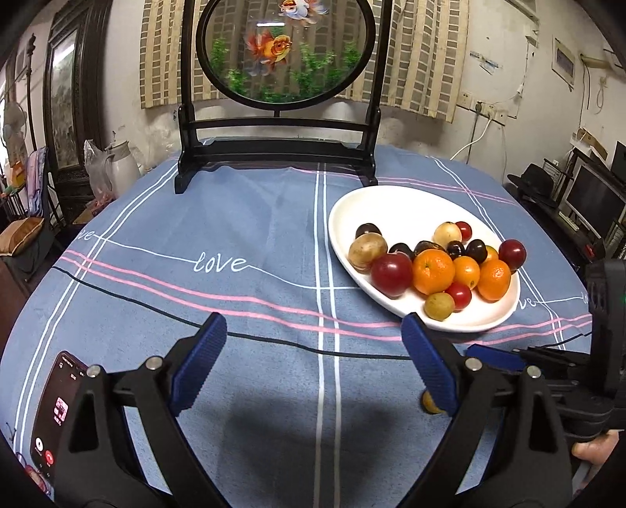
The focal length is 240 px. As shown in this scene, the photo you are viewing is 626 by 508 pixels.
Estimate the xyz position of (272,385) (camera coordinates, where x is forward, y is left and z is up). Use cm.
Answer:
(15.6, 3.0, -10.2)

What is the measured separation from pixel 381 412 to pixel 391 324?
81mm

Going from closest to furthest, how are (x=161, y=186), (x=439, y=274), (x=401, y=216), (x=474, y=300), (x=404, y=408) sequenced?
(x=404, y=408)
(x=439, y=274)
(x=474, y=300)
(x=401, y=216)
(x=161, y=186)

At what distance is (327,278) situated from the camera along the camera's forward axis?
0.783 ft

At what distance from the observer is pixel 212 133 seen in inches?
38.96

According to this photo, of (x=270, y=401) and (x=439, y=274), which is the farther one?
(x=439, y=274)

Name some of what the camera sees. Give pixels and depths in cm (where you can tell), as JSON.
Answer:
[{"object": "white oval plate", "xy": [391, 203], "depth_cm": 33.6}, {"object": "white kettle", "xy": [121, 164], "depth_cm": 63.4}, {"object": "phone", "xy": [53, 414]}, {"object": "small yellow fruit", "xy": [430, 403]}, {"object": "blue striped tablecloth", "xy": [235, 219], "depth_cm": 30.4}, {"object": "round goldfish screen", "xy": [280, 51], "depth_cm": 29.3}]

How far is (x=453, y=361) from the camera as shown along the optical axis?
7.0 centimetres

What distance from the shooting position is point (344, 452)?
0.391ft

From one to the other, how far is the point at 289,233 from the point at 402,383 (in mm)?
204

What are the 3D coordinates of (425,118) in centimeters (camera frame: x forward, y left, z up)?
(90.6, -51.6, 60.0)

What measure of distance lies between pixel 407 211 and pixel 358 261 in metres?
0.161

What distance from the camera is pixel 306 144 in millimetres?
409

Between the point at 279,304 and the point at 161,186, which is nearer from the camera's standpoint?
the point at 279,304

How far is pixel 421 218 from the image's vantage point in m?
0.330

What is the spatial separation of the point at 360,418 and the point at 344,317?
92mm

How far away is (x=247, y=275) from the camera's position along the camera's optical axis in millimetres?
225

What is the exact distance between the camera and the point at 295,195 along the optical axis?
0.360 m
